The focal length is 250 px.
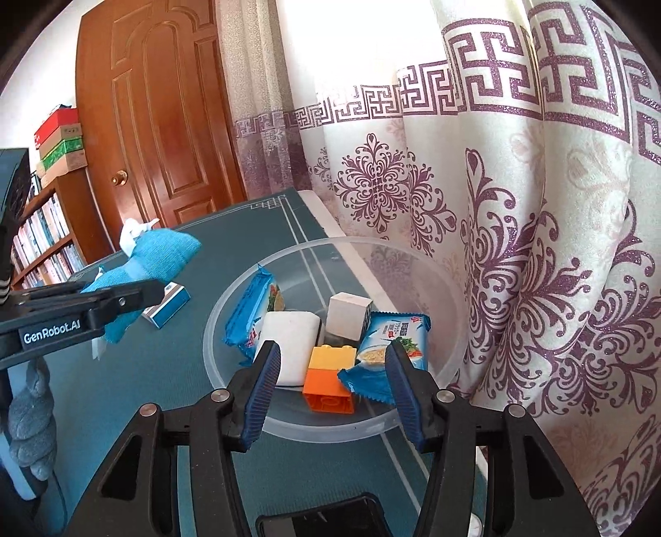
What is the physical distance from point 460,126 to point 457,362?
0.473 ft

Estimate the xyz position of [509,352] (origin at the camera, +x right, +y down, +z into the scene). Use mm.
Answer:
(95, 39, 108)

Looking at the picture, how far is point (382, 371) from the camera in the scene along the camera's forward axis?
0.141 m

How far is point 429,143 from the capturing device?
186mm

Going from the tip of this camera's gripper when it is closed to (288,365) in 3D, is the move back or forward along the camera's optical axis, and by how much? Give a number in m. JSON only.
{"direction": "forward", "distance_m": 0.042}

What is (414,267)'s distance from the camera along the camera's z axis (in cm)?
25.2

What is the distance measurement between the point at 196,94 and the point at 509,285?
1173mm

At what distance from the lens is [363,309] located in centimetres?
19.0

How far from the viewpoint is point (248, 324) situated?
18.7 centimetres

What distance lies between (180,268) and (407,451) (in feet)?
0.671

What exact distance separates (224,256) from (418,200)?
0.299 m

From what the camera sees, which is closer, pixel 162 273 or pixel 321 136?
pixel 162 273

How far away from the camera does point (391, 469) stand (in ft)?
0.415

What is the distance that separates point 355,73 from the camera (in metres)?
0.244

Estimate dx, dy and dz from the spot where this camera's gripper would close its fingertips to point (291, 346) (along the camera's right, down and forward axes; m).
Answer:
(-0.031, 0.013, 0.052)

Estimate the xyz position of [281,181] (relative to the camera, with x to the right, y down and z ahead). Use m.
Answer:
(-0.124, -0.246, 0.600)

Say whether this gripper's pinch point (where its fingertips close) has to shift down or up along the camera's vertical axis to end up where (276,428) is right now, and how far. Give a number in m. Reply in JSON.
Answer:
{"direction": "down", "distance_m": 0.051}

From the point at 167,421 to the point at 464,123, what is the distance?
0.179m

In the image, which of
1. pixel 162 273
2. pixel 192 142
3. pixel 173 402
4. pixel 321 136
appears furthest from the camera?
pixel 192 142

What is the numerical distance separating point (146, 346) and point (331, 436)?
251 mm

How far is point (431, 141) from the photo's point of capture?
0.599 ft

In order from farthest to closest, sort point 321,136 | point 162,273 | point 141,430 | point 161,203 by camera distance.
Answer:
point 161,203, point 321,136, point 162,273, point 141,430

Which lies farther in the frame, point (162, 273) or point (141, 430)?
point (162, 273)

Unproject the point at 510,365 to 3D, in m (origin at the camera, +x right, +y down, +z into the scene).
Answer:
(0.097, 0.046, 0.107)

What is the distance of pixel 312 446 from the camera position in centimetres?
14.7

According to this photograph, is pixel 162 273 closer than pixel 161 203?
Yes

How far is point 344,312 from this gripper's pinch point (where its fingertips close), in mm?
69
